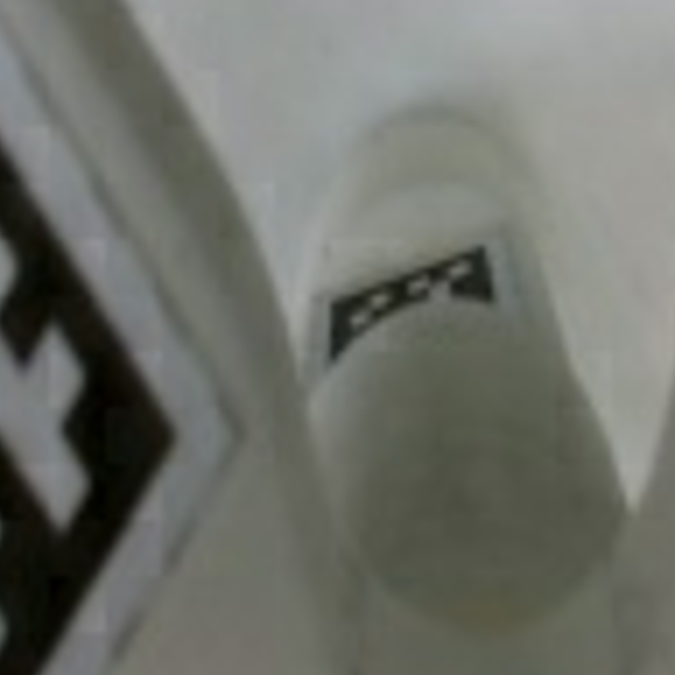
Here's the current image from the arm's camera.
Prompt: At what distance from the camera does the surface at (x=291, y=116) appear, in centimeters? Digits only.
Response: 17.2

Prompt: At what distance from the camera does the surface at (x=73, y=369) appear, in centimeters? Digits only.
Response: 5.9

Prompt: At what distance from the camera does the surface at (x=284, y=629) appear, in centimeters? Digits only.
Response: 6.2

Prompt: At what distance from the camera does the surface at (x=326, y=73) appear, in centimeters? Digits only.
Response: 17.0

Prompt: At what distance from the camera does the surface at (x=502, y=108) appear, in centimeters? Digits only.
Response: 17.0

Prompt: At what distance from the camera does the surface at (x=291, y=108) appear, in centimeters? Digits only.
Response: 17.2

